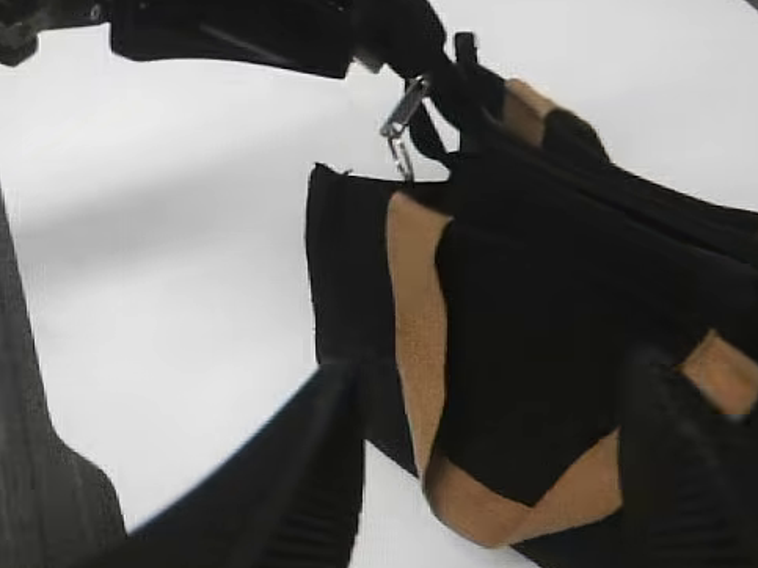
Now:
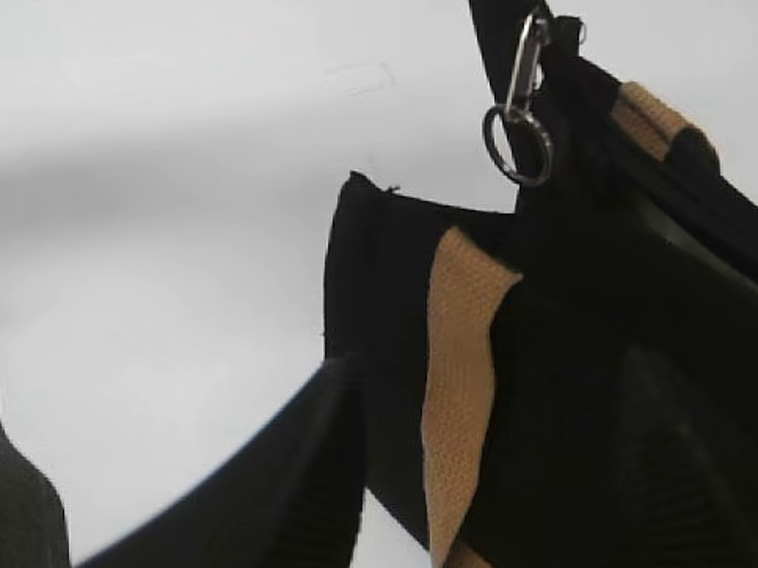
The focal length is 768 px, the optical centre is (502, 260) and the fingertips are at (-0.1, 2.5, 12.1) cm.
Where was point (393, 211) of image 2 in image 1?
[350, 188]
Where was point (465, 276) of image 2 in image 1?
[411, 225]
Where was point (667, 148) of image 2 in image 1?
[542, 127]
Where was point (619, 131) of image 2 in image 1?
[494, 126]
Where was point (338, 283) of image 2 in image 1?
[317, 251]
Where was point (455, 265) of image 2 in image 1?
[403, 218]
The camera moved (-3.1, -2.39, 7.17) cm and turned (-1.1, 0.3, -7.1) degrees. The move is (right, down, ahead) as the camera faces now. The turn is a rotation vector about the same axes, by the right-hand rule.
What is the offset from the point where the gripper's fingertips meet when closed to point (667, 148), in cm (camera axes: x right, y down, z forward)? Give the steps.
Same point in image 1: (542, 127)
Lens distortion: small
With the camera's turn undone = (542, 127) rotated by (1.1, -0.3, 7.1) degrees = (555, 118)
Parallax in x = 555 - 667 = -112 px
Pixels from centre = 555 - 502 = 53 px
Depth = (focal length × move right - pixels from centre × move ahead) / parallax = (768 × (-3.1) - 53 × 7.17) / (-112) = (-2380.8 - 380.01) / (-112) = -2760.81 / (-112) = 24.7 cm
Right of the camera = (x - centre x) × depth / focal length = (667 - 502) × 24.7 / 768 = 5.3 cm
Down from the camera = (y - centre y) × depth / focal length = (148 - 260) × 24.7 / 768 = -3.6 cm
From the fingertips = (right, down, depth) - fingertips = (5.3, -3.6, 24.7) - (-0.1, 2.5, 12.1) = (5.4, -6.1, 12.6) cm
Is that point where the fingertips would close? no
